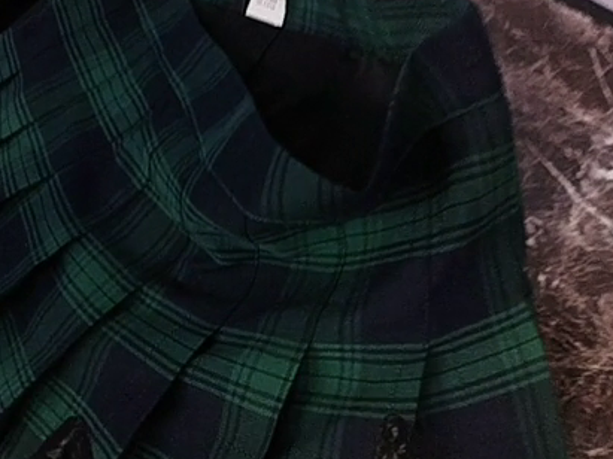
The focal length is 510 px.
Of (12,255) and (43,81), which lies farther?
(43,81)

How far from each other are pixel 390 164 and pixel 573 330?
14.4cm

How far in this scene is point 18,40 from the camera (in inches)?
13.43

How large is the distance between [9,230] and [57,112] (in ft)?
0.305

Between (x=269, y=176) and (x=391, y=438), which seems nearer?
(x=391, y=438)

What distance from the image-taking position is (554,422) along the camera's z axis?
214 millimetres

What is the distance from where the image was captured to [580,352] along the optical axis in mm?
248

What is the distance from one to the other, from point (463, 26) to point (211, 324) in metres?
0.197

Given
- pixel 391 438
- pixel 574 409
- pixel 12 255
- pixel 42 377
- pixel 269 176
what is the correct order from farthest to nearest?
pixel 12 255 > pixel 42 377 > pixel 574 409 > pixel 269 176 > pixel 391 438

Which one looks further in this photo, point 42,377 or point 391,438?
point 42,377

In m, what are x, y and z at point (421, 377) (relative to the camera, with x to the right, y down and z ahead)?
(0.054, 0.069, 0.229)

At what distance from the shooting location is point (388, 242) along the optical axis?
0.825ft

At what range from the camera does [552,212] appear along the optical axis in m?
0.272

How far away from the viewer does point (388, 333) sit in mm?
237

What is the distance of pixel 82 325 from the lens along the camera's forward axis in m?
0.268

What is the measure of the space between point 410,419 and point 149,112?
246 mm

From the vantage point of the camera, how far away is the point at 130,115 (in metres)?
0.328

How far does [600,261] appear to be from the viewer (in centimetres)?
25.9

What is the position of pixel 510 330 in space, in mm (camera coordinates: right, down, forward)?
(98, 49, 230)

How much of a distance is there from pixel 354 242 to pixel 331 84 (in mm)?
108

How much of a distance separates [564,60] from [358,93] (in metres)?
0.141

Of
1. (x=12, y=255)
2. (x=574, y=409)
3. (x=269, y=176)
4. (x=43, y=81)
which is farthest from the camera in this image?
(x=43, y=81)

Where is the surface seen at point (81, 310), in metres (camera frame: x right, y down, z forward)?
(-0.128, 0.049, 0.272)
